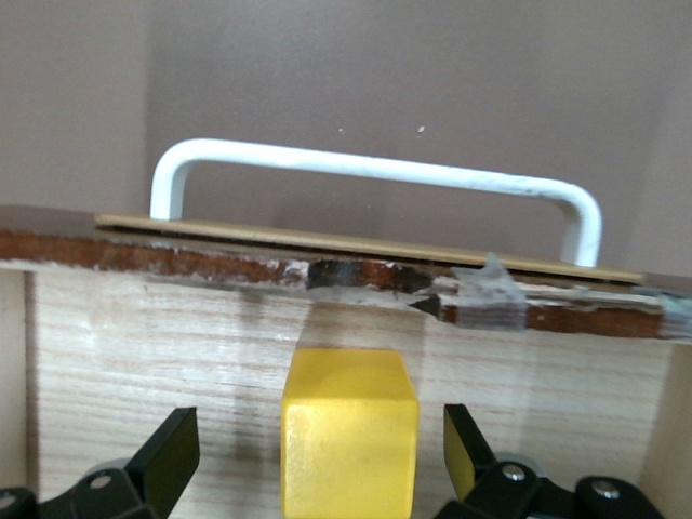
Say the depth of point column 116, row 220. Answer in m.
Maybe 0.144 m.
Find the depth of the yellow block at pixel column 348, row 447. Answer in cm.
About 14.8 cm.
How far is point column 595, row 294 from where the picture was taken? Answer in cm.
Close to 12.6 cm.
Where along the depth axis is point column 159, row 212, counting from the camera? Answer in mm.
Estimated at 150 mm.
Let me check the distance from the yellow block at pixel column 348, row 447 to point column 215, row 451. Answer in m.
Best guess: 0.088 m.
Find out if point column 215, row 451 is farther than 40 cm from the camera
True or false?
false
